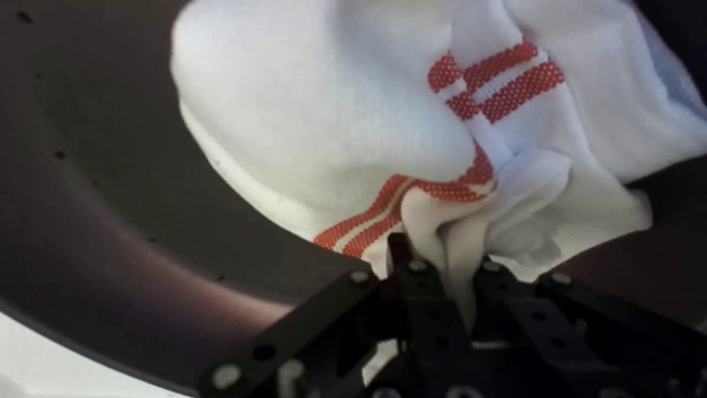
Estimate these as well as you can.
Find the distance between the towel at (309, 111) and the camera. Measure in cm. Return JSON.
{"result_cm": 13.3}
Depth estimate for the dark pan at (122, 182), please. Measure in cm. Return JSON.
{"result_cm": 21.4}
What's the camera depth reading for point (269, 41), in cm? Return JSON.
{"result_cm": 12.7}
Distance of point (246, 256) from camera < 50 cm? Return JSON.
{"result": true}
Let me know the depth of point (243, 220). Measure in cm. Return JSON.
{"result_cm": 22.4}
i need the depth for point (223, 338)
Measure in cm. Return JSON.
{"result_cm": 25.9}
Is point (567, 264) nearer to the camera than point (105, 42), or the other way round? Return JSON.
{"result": "point (105, 42)"}
